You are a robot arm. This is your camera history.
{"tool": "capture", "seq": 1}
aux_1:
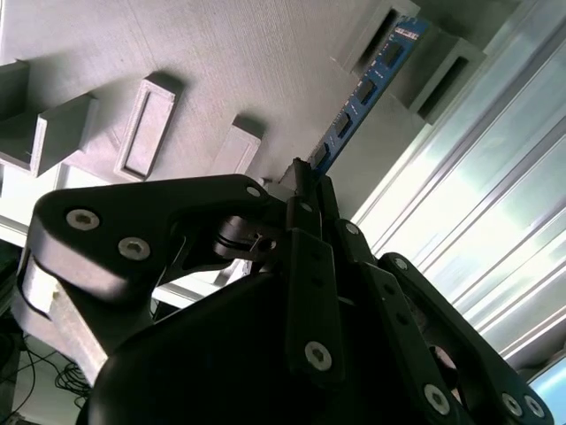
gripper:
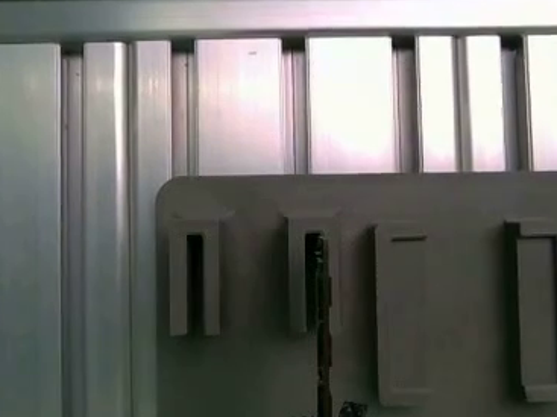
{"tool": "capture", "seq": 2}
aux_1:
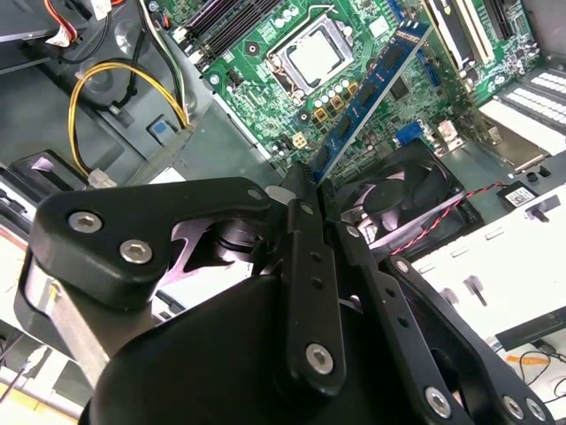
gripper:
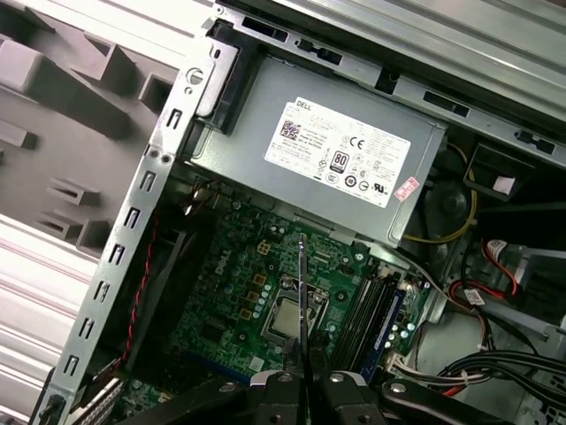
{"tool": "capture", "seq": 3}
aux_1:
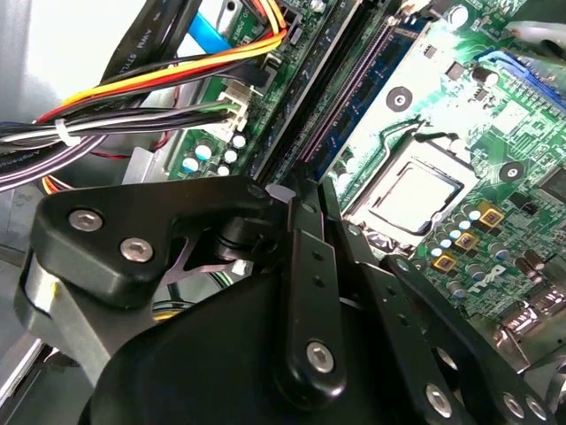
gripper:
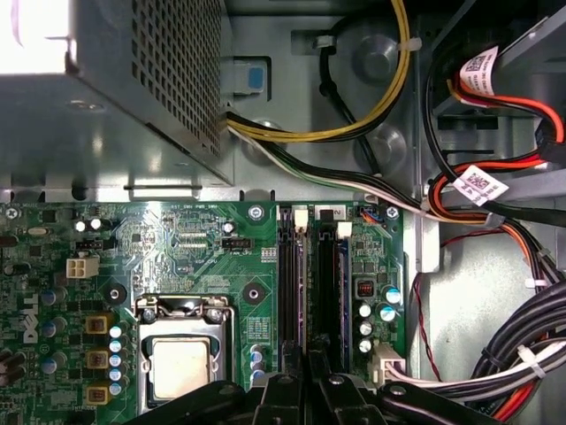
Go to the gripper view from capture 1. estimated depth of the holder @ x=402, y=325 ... 19.6 cm
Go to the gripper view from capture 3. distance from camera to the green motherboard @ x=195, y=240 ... 18.8 cm
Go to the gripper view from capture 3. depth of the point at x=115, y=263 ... 18.8 cm
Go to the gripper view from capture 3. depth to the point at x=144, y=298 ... 18.5 cm
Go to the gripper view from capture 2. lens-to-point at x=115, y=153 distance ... 36.0 cm
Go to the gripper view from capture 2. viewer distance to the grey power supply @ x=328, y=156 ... 20.7 cm
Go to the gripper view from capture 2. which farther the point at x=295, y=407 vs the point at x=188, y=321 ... the point at x=188, y=321
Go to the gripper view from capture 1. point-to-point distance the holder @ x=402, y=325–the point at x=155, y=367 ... 8.6 cm
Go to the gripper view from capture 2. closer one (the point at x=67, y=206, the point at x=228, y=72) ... the point at x=228, y=72
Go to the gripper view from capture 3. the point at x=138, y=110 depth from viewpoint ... 6.9 cm
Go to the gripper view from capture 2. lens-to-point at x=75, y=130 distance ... 36.0 cm
